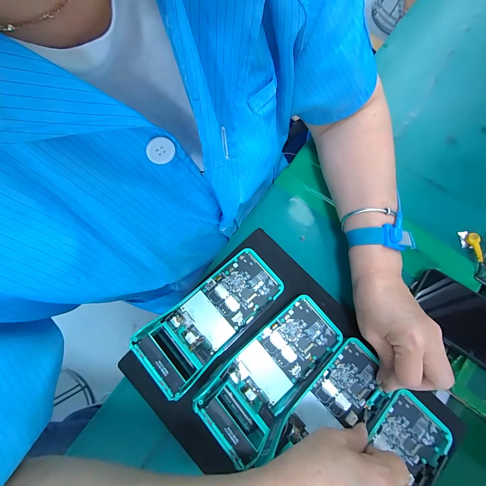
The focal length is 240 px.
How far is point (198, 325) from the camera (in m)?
0.26
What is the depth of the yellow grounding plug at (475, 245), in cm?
33.8
